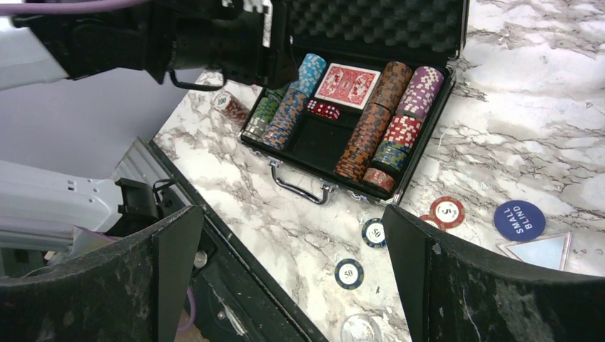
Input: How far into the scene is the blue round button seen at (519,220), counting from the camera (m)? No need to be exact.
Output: I'd estimate 0.34 m.
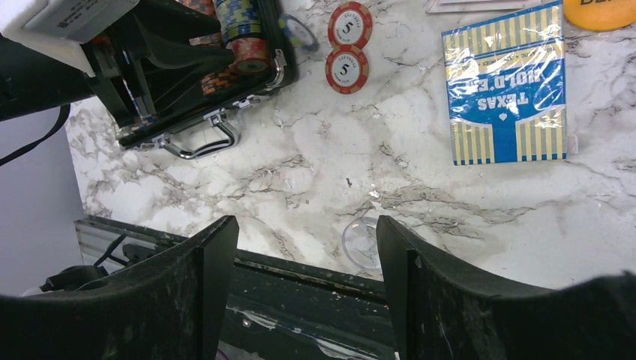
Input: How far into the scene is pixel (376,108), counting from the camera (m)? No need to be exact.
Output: I'd estimate 0.27 m.
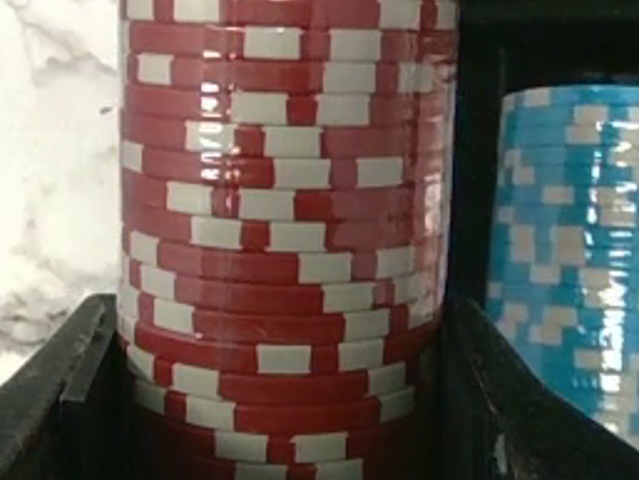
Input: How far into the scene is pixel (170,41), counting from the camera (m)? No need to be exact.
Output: I'd estimate 0.11 m.
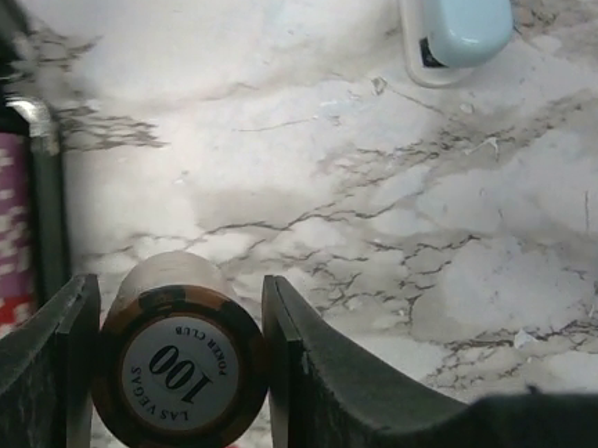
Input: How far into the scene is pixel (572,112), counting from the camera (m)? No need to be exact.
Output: I'd estimate 0.29 m.
